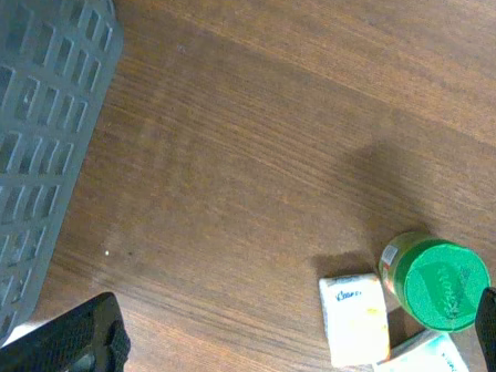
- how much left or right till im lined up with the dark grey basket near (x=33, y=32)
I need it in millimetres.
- 163 mm left
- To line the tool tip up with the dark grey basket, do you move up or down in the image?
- Up
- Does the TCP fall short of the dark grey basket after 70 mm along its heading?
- Yes
